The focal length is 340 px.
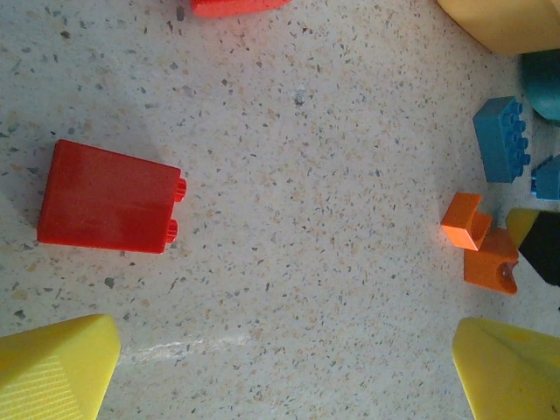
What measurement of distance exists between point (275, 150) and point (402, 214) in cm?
11.2

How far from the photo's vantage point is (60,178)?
0.330ft

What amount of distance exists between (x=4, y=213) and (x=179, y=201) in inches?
2.12

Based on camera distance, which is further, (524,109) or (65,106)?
(524,109)

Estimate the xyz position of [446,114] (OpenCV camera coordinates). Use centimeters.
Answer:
(12.0, -6.9, 24.4)

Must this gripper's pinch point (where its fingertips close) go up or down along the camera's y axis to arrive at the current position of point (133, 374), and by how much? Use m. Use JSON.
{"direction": "down", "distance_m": 0.032}

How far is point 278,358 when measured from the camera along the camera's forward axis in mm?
180

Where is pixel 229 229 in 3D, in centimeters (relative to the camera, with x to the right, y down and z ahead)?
(-2.3, 0.9, 15.3)

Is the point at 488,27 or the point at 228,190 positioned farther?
the point at 488,27

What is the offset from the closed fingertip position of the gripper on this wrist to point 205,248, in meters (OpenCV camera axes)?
(-0.034, -0.017, 0.055)

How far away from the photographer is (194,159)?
5.50 inches

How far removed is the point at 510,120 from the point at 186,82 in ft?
0.812

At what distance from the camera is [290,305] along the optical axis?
181 millimetres

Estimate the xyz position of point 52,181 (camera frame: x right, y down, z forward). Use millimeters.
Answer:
(-67, -8, 100)

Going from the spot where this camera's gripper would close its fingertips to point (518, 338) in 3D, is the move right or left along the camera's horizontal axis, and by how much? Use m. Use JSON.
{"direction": "right", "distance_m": 0.053}

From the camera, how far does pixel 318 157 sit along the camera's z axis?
178mm

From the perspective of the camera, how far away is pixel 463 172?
0.269 m

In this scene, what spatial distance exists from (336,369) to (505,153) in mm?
211

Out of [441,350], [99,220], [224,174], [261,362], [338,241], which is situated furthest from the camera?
[441,350]

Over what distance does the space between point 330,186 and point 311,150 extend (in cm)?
2.4

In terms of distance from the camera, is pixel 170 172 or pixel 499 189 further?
pixel 499 189

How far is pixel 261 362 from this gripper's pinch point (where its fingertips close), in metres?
0.093

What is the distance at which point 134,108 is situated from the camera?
12.4 cm

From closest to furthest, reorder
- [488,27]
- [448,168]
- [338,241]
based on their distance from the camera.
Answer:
[338,241] → [488,27] → [448,168]

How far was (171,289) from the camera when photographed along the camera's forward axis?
14.1 cm

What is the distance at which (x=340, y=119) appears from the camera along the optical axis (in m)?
0.184
